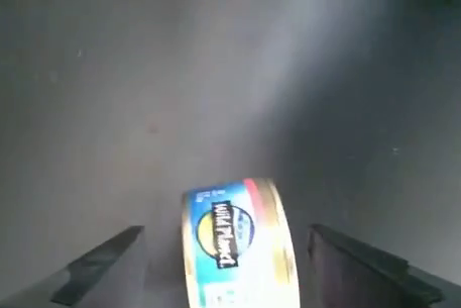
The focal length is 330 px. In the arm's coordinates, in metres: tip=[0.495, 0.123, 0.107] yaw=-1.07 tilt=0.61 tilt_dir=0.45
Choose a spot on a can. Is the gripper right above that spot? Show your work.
Can: pixel (239, 256)
Where the gripper would land: (226, 241)
Gap right in the picture ≈ 0.005 m
Gap up in the picture ≈ -0.006 m
Picture right, in the arm's axes = (cos(yaw), sin(yaw)) = (cos(-1.07), sin(-1.07)) = (0.480, -0.877)
Picture up, in the arm's axes = (-sin(yaw), cos(yaw)) = (0.877, 0.480)
Move = gap right × picture right + gap up × picture up = 0.005 × (0.480, -0.877) + (-0.006) × (0.877, 0.480) = (-0.003, -0.007) m
New position = tip + move = (0.495, 0.123) + (-0.003, -0.007) = (0.492, 0.116) m
Distance to move = √((-0.003)² + (-0.007)²) = 0.008 m
Lined up (within 0.02 m)? 0.008 < 0.02, so yes
